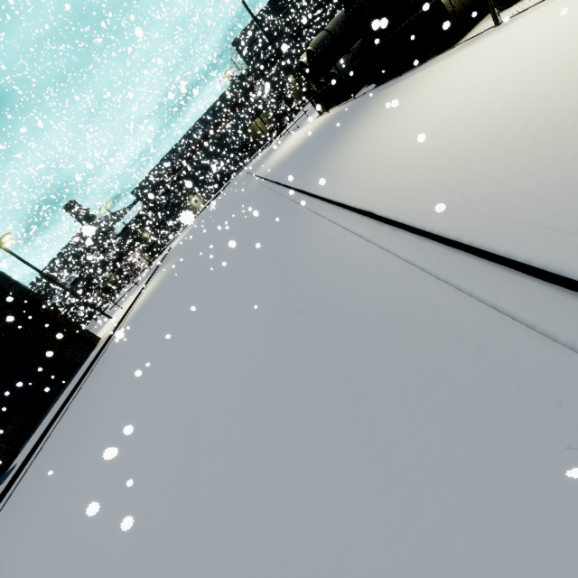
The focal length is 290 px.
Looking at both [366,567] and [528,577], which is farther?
[366,567]

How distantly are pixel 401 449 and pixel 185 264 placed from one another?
19.5 meters

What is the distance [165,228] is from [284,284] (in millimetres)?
63044

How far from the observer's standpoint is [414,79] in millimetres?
9336

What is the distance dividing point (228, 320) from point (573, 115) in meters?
6.71

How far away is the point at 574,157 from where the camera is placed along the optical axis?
9.35ft

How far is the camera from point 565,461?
1727 mm

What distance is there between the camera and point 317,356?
393 cm

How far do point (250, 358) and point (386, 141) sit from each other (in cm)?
610

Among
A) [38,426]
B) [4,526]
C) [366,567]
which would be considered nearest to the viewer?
[366,567]

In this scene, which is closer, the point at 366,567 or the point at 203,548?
the point at 366,567

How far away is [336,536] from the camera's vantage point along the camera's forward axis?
2303mm

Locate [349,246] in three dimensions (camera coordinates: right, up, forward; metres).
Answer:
(1.13, 0.80, 5.38)

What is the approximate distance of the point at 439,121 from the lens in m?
5.71

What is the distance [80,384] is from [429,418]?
18.9 metres

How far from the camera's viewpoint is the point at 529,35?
18.1ft

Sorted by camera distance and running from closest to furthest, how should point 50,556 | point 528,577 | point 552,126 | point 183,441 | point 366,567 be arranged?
1. point 528,577
2. point 366,567
3. point 552,126
4. point 183,441
5. point 50,556

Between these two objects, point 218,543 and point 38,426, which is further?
point 38,426

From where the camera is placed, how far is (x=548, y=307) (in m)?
2.28

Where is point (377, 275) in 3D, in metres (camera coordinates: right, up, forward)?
(1.29, 0.20, 4.19)

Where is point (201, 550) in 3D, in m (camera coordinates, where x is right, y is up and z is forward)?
(-0.94, -2.82, 3.11)

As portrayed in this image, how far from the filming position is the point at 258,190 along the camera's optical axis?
19.5 meters

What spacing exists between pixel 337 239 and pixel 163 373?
5.88 m
